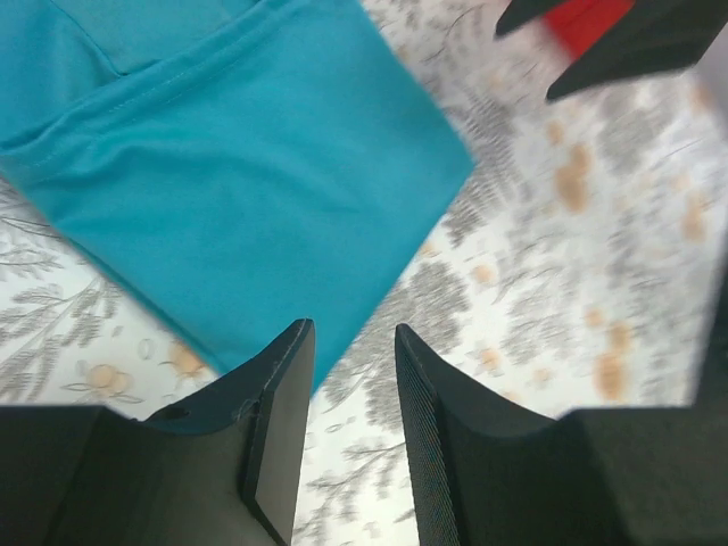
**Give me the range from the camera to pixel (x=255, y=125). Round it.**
25 centimeters

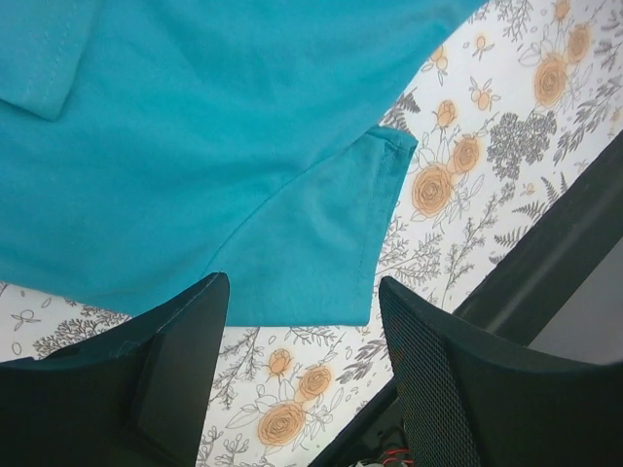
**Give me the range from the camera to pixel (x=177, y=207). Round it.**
21 centimeters

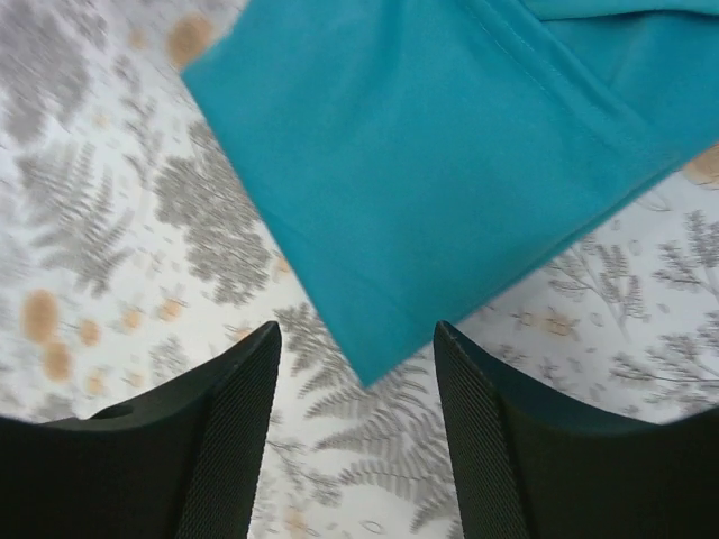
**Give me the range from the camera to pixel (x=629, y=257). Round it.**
20 centimeters

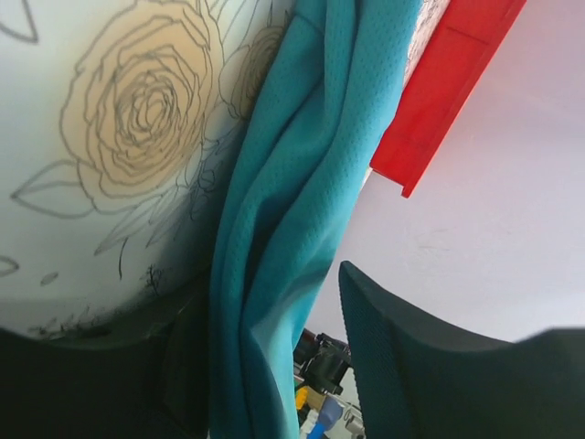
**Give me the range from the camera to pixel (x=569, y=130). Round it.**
66 centimeters

